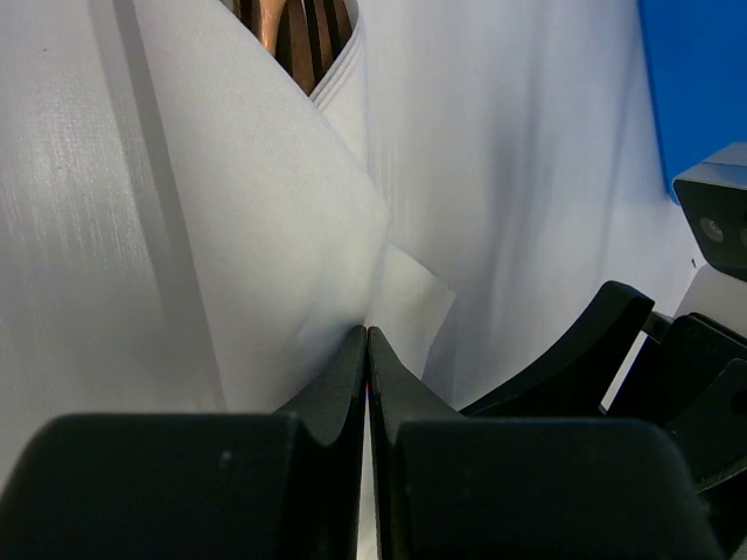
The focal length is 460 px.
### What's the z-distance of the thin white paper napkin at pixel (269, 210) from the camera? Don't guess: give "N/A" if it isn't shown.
12.0 centimetres

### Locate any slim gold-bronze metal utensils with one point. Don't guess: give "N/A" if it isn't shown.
(298, 35)

